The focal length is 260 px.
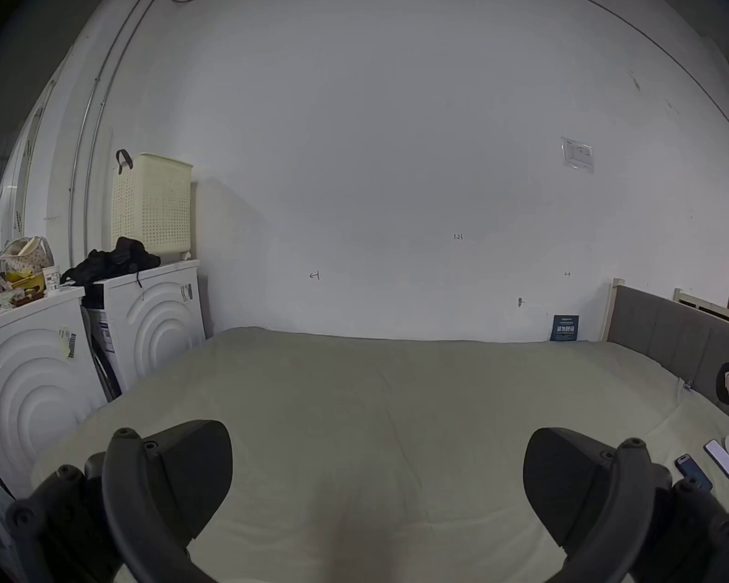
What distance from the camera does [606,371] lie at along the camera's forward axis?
694 millimetres

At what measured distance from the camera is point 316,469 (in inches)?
16.61

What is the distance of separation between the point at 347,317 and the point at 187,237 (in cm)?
92.6

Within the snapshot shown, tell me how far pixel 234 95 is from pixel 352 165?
0.847 metres

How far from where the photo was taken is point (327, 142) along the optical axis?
3.555ft

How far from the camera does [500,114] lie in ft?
3.132

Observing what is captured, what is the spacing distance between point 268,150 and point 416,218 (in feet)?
2.606

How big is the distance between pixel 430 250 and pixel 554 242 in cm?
63.4

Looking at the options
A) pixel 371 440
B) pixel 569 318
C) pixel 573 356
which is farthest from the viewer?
pixel 569 318

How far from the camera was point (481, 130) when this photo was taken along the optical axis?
0.987 metres

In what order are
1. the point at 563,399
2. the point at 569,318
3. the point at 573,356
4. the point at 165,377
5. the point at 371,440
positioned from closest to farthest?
1. the point at 371,440
2. the point at 563,399
3. the point at 165,377
4. the point at 573,356
5. the point at 569,318

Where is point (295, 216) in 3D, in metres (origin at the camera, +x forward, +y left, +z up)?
(1.164, 0.323, 0.350)

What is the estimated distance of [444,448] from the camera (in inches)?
18.65

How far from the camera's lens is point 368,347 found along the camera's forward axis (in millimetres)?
1055

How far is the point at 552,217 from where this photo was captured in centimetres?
101.4

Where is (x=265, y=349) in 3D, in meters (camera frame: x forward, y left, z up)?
(0.986, 0.397, -0.227)

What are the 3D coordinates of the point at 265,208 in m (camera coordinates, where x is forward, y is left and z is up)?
(1.173, 0.478, 0.402)

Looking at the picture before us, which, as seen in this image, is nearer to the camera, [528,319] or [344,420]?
[344,420]

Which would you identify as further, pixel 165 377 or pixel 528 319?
pixel 528 319

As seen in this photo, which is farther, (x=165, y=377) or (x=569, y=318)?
(x=569, y=318)

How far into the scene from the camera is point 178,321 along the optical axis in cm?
99.4

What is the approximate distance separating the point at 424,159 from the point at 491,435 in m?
1.073

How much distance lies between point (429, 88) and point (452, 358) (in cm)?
122.6
